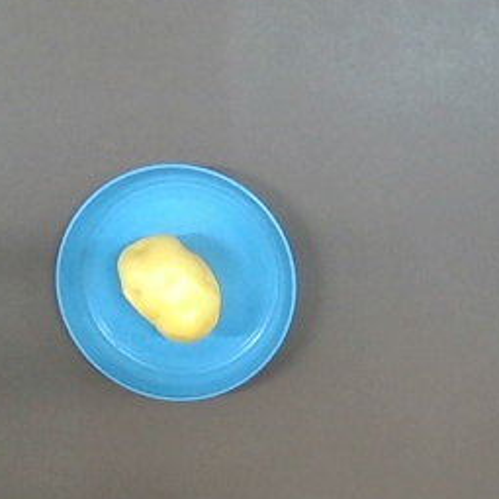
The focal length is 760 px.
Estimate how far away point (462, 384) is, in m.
0.644
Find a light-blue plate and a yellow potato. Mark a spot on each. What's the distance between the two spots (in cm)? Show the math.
Light-blue plate: pixel (196, 204), depth ≈ 61.7 cm
Yellow potato: pixel (169, 286), depth ≈ 57.5 cm
Gap across the image ≈ 6.8 cm
Depth gap = 61.7 − 57.5 = 4.2 cm
Straight-line distance = √(gap across the image² + depth gap²) = √(6.8² + 4.2²) = 8.0 cm
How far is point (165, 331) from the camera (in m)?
0.590
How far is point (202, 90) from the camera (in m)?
0.607
